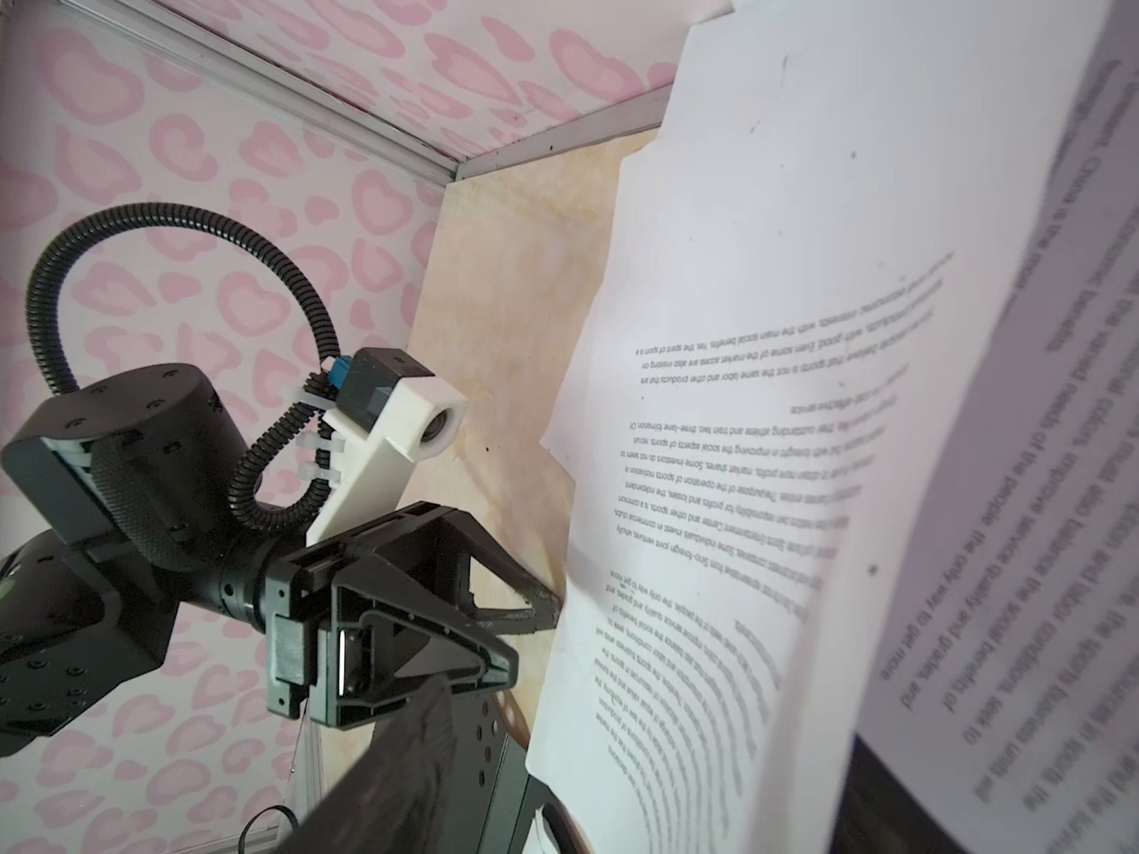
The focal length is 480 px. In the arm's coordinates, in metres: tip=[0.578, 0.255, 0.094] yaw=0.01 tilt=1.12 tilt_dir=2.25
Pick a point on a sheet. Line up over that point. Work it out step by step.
Sheet: at (826, 206)
Spot straight below the gripper: (809, 666)
Offset right in the image ≈ 0.027 m
Offset up in the image ≈ 0.131 m
Image right, in the arm's axes = (cos(yaw), sin(yaw)) = (cos(0.01), sin(0.01)) = (1.000, 0.010)
Image up, in the arm's axes = (-sin(yaw), cos(yaw)) = (-0.010, 1.000)
Move = offset right × image right + offset up × image up = 0.027 × (1.000, 0.010) + 0.131 × (-0.010, 1.000) = (0.026, 0.131) m
Target = tip + move = (0.578, 0.255) + (0.026, 0.131) = (0.604, 0.386) m
Distance to move = √(0.026² + 0.131²) = 0.134 m
Lined up already (within 0.02 m)? 0.134 ≥ 0.02, so no
